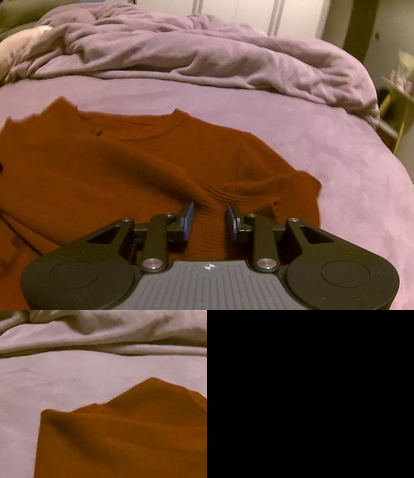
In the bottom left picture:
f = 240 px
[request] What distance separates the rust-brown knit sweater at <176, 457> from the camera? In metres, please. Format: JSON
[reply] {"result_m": 0.168}
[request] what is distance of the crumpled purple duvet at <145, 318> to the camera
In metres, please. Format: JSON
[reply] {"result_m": 0.466}
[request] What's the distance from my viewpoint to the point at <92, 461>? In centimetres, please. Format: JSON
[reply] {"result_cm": 16.8}
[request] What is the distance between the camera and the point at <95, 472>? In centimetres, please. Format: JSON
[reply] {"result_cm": 15.8}
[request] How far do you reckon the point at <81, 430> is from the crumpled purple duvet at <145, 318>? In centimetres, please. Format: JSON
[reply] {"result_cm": 34.9}
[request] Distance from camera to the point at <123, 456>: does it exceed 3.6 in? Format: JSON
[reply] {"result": true}
